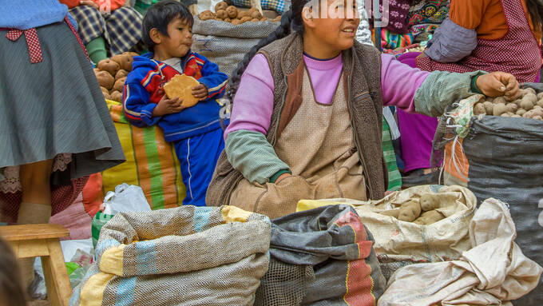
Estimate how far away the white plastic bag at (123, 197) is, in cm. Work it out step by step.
Opposite edges: (102, 206), (147, 201)
True span ~ 16.9 cm
Apparent span = sqrt((147 - 102)**2 + (206 - 201)**2) = 45 px
Focal length ~ 1060 px
Distance = focal length * true span / apparent span = 1060 * 16.9 / 45 = 398.1 cm
